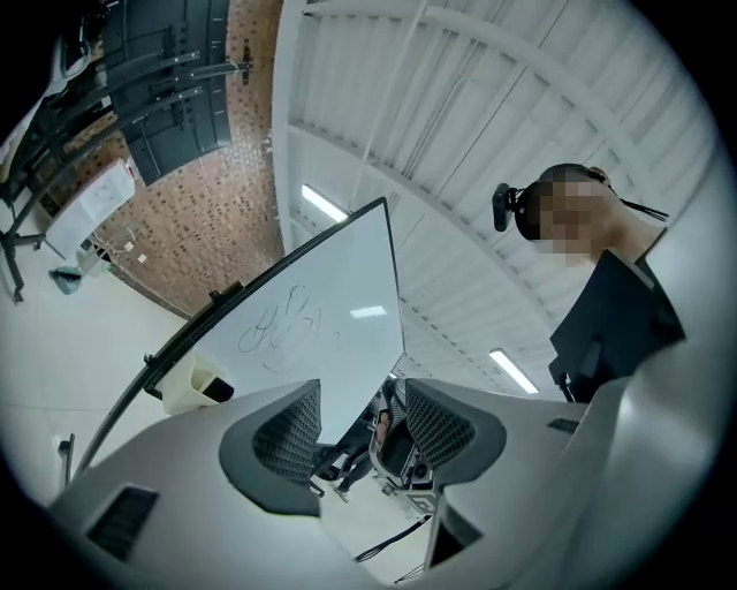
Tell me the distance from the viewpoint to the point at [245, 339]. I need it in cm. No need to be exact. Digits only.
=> 36
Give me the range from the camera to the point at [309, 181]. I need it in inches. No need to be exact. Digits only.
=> 91
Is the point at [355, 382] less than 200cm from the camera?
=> yes
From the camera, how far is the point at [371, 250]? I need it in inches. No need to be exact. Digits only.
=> 26
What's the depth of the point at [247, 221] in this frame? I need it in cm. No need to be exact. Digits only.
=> 233
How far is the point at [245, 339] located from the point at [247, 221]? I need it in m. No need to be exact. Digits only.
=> 2.78
